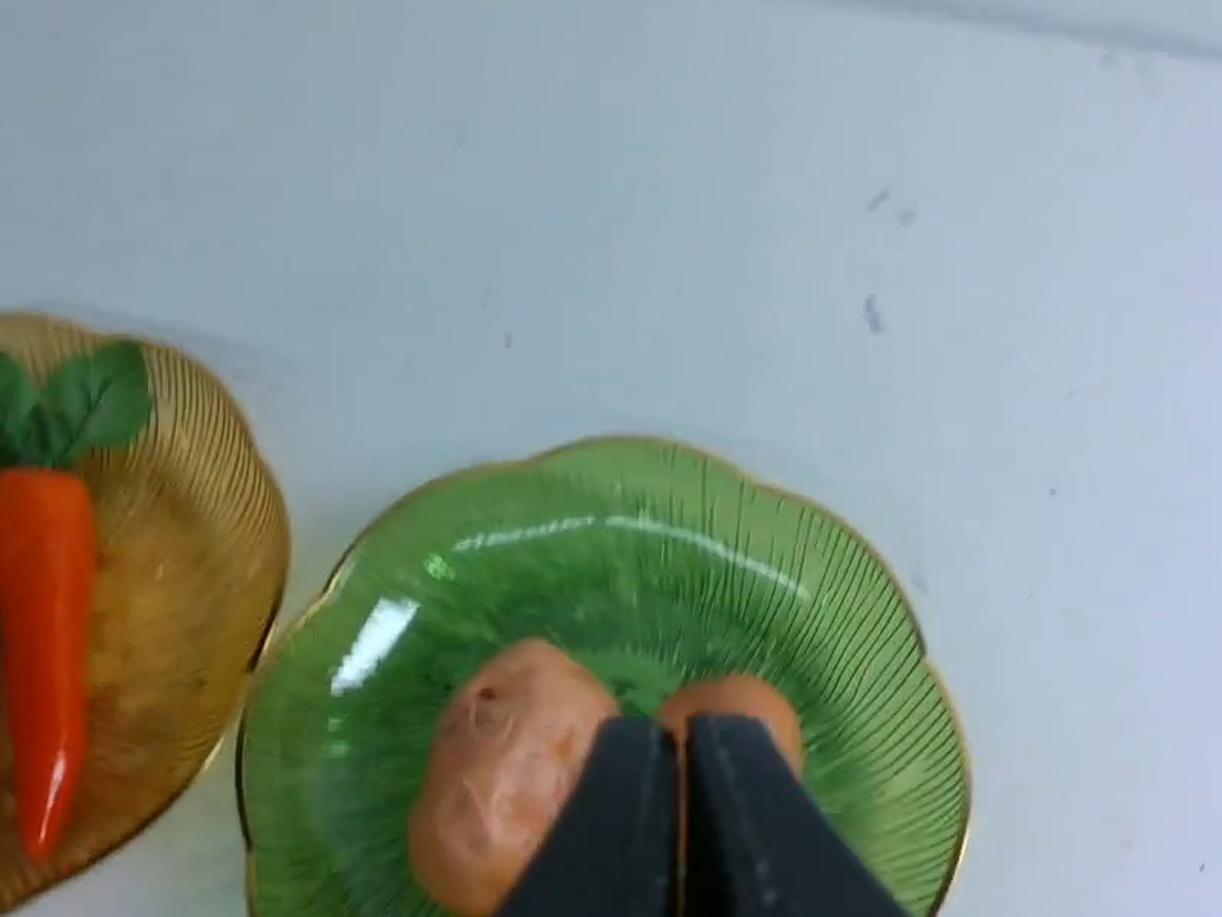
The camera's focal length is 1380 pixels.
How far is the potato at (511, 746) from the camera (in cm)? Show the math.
Physical size ~ 8.5 cm
Endpoints: (427, 893), (564, 654)
Apparent size = sqrt((564 - 427)**2 + (893 - 654)**2) = 275 px
Distance from the camera = focal length * physical size / apparent size = 1380 * 8.5 / 275 = 42.7 cm
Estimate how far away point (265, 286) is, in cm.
60.0
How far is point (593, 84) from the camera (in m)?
0.67
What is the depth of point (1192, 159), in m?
0.66
